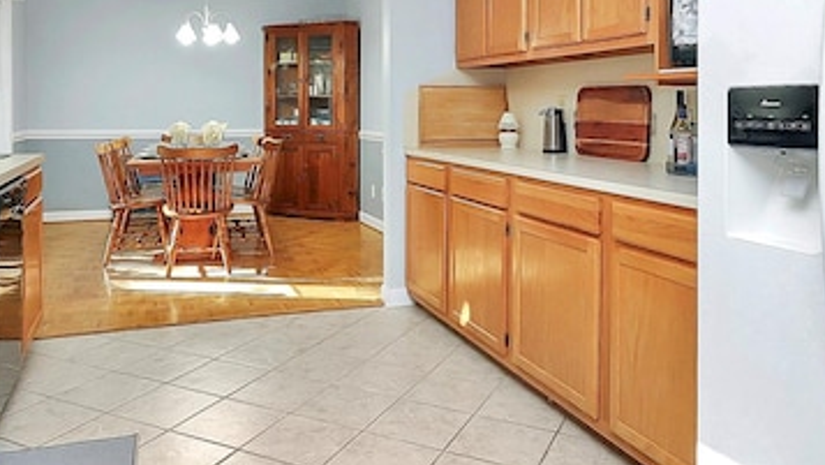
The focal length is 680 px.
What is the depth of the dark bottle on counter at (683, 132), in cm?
242.6
